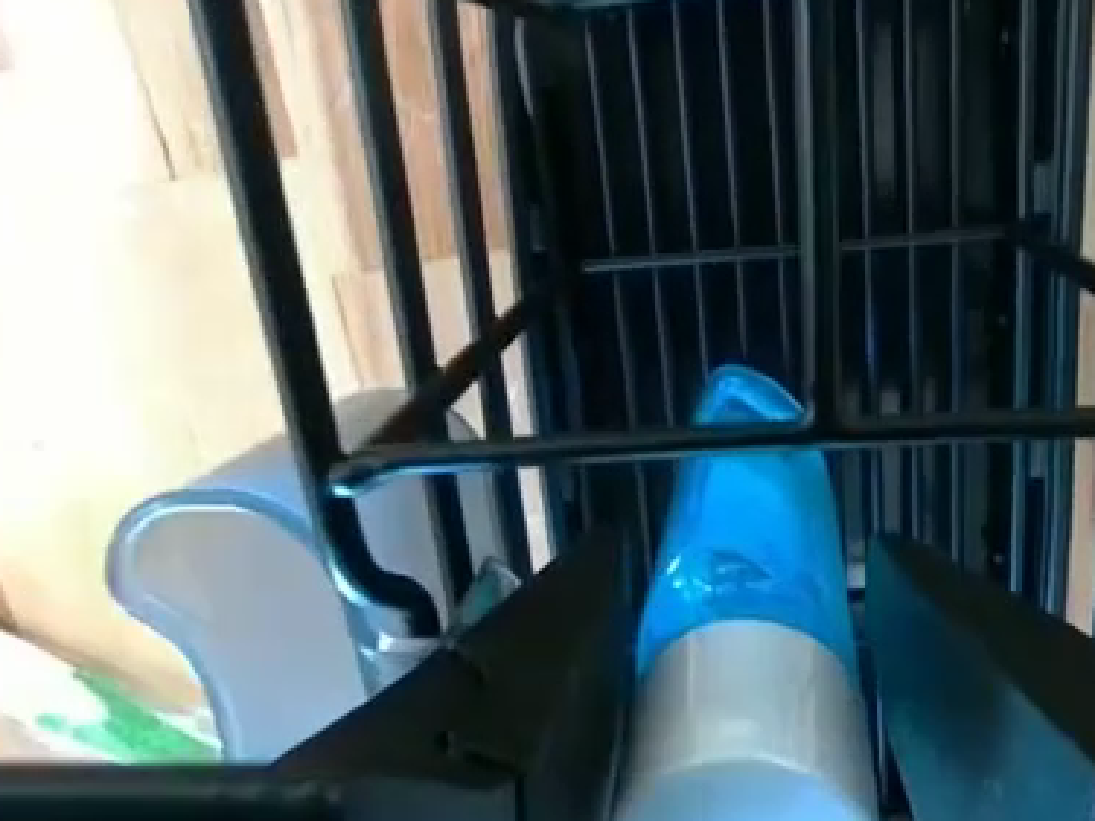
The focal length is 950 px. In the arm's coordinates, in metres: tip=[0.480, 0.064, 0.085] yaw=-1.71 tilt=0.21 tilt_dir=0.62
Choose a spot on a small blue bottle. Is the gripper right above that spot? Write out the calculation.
Small blue bottle: at (726, 653)
Where the gripper would land: (748, 589)
Gap right in the image ≈ 0.000 m
Gap up in the image ≈ 0.006 m (measured parallel to the ground, though from here the point appears below the landing spot)
Image right, in the arm's axes = (cos(yaw), sin(yaw)) = (cos(-1.71), sin(-1.71)) = (-0.139, -0.990)
Image up, in the arm's axes = (-sin(yaw), cos(yaw)) = (0.990, -0.139)
Move = gap right × image right + gap up × image up = 0.000 × (-0.139, -0.990) + 0.006 × (0.990, -0.139) = (0.006, -0.001) m
Target = tip + move = (0.480, 0.064) + (0.006, -0.001) = (0.486, 0.063) m
Distance to move = √(0.006² + (-0.001)²) = 0.006 m
Lined up (within 0.02 m)? 0.006 < 0.02, so yes
